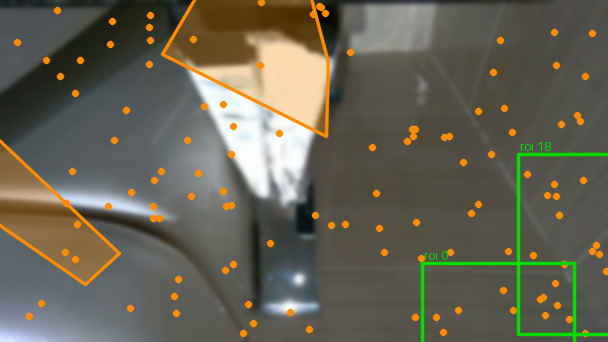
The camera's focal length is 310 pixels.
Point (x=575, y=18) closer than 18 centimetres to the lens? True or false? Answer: false
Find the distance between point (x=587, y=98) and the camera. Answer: Approximately 33.1 centimetres.
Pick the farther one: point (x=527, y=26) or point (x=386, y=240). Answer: The more distant is point (x=527, y=26).
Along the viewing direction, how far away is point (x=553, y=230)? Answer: About 33.9 centimetres from the camera.
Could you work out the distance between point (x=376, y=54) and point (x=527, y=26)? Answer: They're about 36.5 centimetres apart.
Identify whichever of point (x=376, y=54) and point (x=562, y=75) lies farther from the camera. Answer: I think point (x=376, y=54).
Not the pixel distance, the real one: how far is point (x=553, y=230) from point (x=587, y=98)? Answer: Around 14.8 centimetres, point to point.
